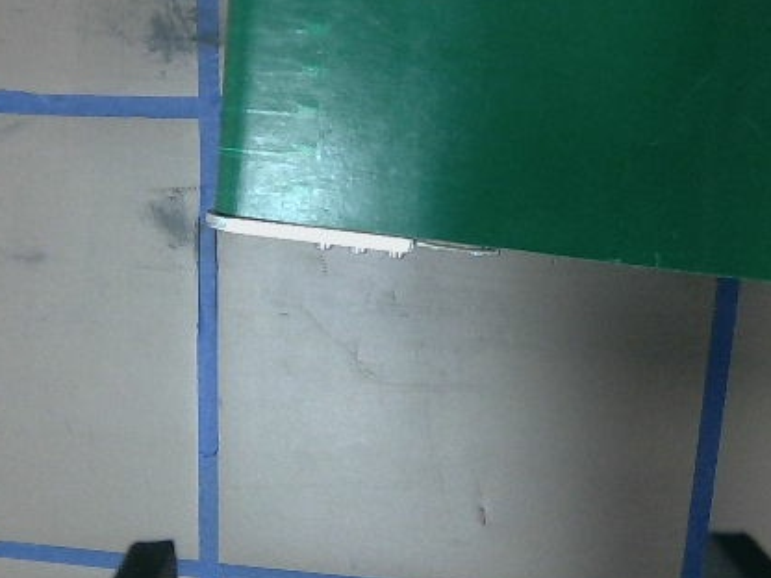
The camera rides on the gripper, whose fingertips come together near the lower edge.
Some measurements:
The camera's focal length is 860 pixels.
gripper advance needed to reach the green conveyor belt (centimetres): 16
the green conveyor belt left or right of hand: right
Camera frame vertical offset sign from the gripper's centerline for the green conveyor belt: up
